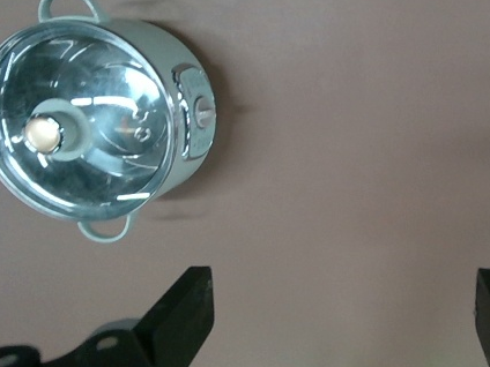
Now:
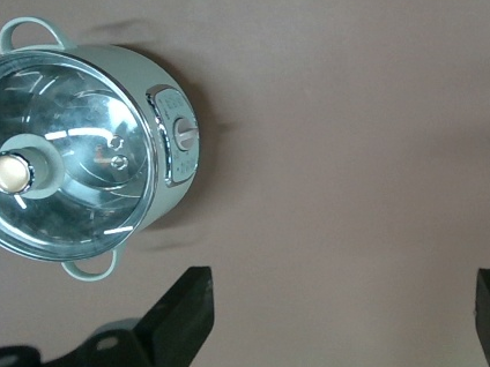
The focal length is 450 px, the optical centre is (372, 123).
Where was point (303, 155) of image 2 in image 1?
[312, 142]
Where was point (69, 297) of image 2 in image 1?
[78, 256]
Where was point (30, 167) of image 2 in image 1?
[61, 131]
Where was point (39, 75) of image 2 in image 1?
[71, 44]
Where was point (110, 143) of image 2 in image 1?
[135, 115]
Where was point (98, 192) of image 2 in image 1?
[116, 159]
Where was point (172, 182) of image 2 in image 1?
[188, 157]
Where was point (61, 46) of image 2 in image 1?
[96, 19]
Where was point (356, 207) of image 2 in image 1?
[358, 197]
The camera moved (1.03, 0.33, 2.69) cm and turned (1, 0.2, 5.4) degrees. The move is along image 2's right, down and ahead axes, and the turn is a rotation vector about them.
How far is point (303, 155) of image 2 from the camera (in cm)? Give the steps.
In image 1: (312, 142)
Lens distortion: small
With the camera's turn undone = (312, 142) rotated by (-1, -0.2, -5.4) degrees = (313, 156)
Disparity in x = 313 - 303 = 10 px
Pixels from centre = 313 - 372 = -59 px
Depth = (focal length * move right - pixels from centre * move ahead) / disparity = (450 * 1.03 - (-59) * 2.69) / 10 = (463.5 - (-158.71)) / 10 = 622.21 / 10 = 62.2 cm
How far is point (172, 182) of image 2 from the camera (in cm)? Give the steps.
In image 1: (188, 157)
Lens distortion: small
With the camera's turn undone = (188, 157) rotated by (-1, -0.2, -5.4) degrees = (190, 182)
Disparity in x = 190 - 172 = 18 px
Pixels from centre = 190 - 372 = -182 px
Depth = (focal length * move right - pixels from centre * move ahead) / disparity = (450 * 1.03 - (-182) * 2.69) / 18 = (463.5 - (-489.58)) / 18 = 953.08 / 18 = 52.9 cm
